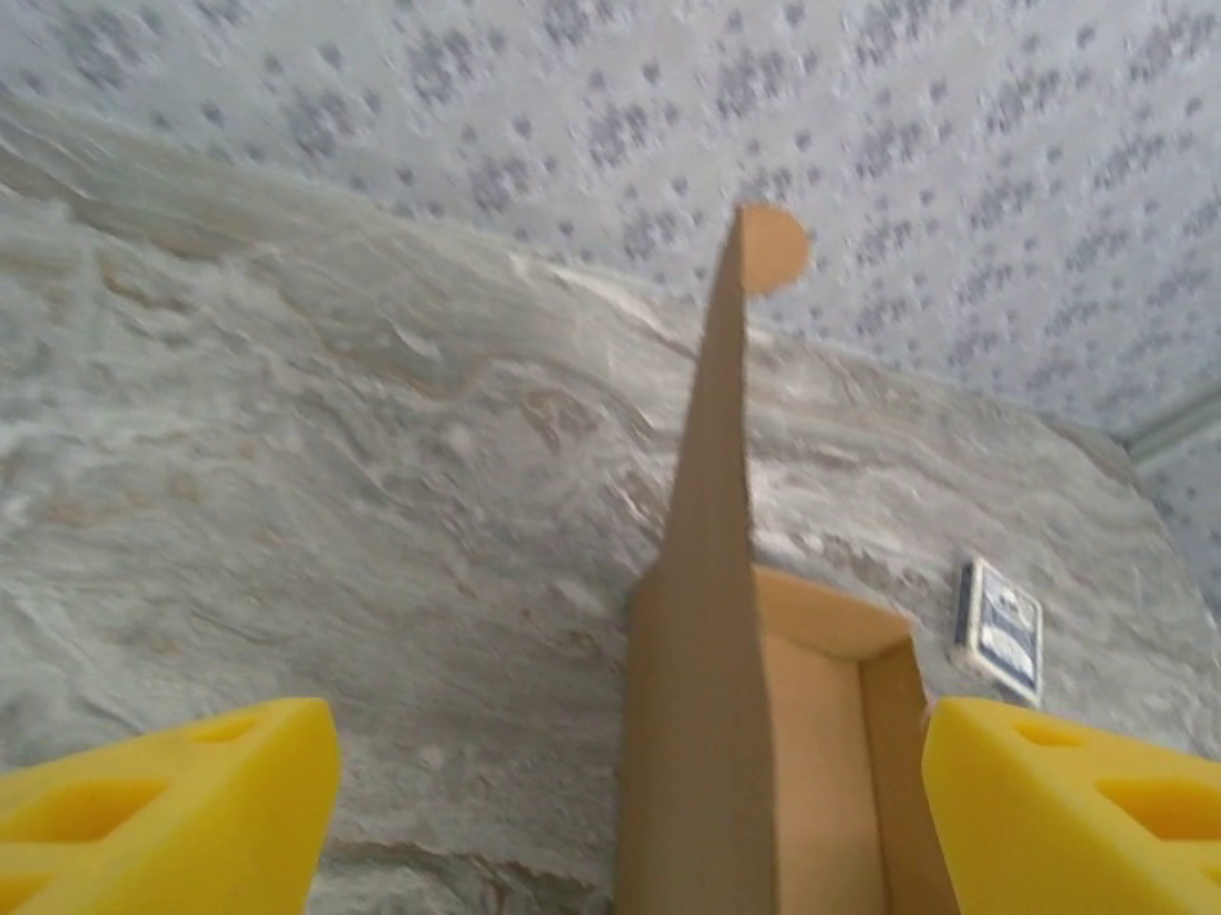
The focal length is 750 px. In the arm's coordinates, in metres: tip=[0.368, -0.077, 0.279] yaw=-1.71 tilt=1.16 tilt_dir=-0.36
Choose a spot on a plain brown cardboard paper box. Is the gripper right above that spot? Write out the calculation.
Plain brown cardboard paper box: pixel (807, 675)
Spot straight below the gripper: below the image
Error right in the image ≈ 0.249 m
Error up in the image ≈ 0.143 m
Image right, in the arm's axes = (cos(yaw), sin(yaw)) = (cos(-1.71), sin(-1.71)) = (-0.139, -0.990)
Image up, in the arm's axes = (-sin(yaw), cos(yaw)) = (0.990, -0.139)
Move = error right * image right + error up * image up = 0.249 * (-0.139, -0.990) + 0.143 * (0.990, -0.139) = (0.107, -0.266) m
Target = tip + move = (0.368, -0.077) + (0.107, -0.266) = (0.475, -0.343) m
Distance to move = sqrt(0.107^2 + (-0.266)^2) = 0.287 m
Lined up (within 0.02 m)? 0.287 >= 0.02, so no
